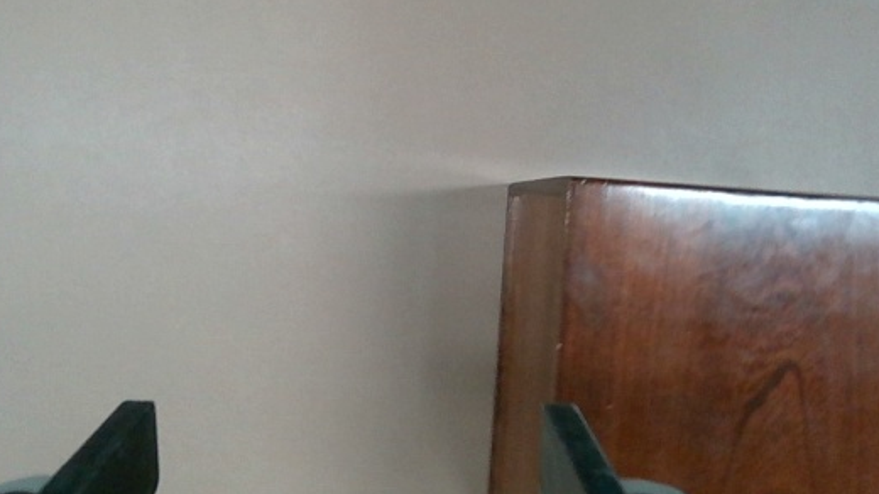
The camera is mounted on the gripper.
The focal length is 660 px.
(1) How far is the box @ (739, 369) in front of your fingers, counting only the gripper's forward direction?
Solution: Close to 10.4in.
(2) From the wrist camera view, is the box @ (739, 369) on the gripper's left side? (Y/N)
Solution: N
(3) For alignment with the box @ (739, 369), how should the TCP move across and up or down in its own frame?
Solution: The gripper should go 9.6in to the right and 3.2in down.
